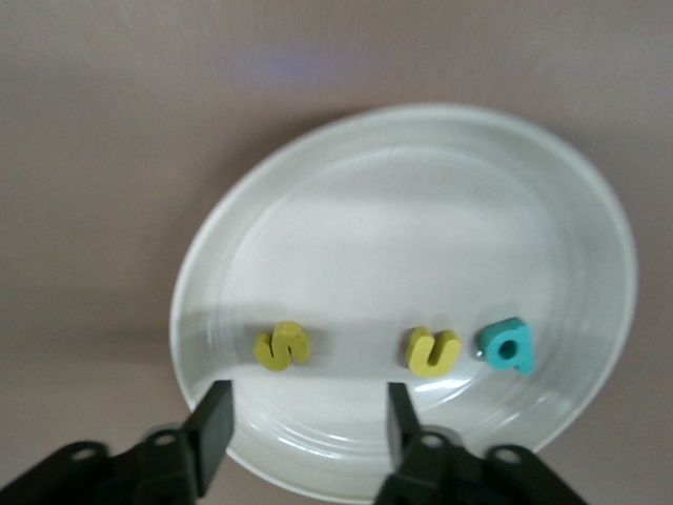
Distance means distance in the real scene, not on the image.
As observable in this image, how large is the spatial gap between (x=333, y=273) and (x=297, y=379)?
6.1cm

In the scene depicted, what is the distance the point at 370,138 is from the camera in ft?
0.48

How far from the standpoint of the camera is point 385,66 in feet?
0.50

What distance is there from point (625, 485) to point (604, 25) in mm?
277

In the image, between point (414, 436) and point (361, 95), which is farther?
point (361, 95)

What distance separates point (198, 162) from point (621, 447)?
29.3 cm

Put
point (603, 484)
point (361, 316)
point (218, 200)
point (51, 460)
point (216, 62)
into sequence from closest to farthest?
1. point (51, 460)
2. point (216, 62)
3. point (218, 200)
4. point (361, 316)
5. point (603, 484)

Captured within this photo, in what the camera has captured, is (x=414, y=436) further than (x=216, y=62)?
No

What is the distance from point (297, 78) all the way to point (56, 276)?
13.4cm

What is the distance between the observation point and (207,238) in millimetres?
146

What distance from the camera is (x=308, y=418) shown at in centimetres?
21.3

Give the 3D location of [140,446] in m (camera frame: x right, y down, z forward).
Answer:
(-0.056, 0.054, 0.113)

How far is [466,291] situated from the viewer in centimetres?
19.3

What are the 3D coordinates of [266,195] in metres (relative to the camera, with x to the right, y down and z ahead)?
(-0.027, -0.022, 0.153)

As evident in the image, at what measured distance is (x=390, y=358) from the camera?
20.4 centimetres

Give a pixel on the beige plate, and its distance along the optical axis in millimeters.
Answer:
(314,169), 155 millimeters

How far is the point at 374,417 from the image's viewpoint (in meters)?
0.22

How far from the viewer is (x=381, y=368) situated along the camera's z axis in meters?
0.21
